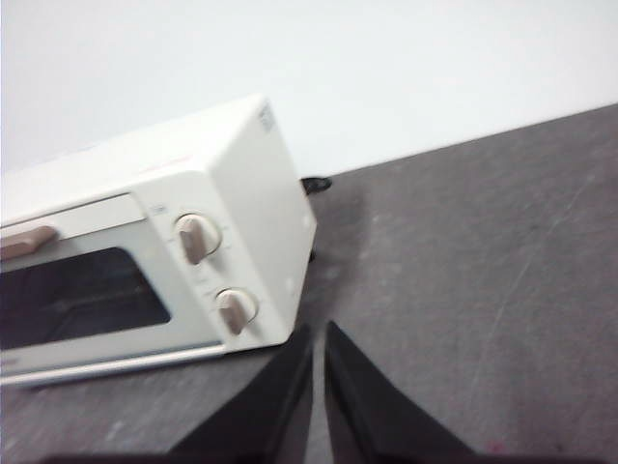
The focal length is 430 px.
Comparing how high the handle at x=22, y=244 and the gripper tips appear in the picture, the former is higher.
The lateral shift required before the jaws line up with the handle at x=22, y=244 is 219 millimeters left.
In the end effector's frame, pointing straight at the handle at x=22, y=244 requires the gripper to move down.
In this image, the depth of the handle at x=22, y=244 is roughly 324 millimeters.
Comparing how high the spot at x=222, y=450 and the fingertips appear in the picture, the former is lower.
